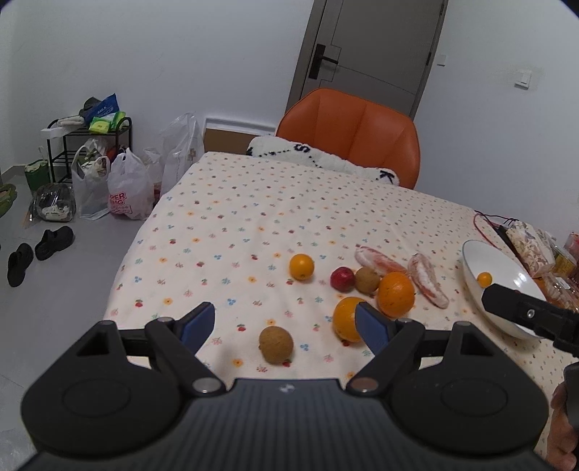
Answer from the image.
Prompt: What's the minimum gripper opening that fits around the brown fruit seen at (276, 344)?
1: 42 mm 2: 24 mm 3: 14 mm
Response: 2

Prompt: is the red fruit seen at (342, 280) over 60 mm wide
1: Yes 2: No
Response: 2

Prompt: What's the camera depth reading for the brown fruit seen at (276, 344)?
1: 103 mm 2: 32 mm 3: 184 mm 4: 57 mm
Response: 3

Prompt: Give me the range from the camera to the small orange fruit seen at (394, 298).
1: 492 mm 2: 237 mm
Response: 2

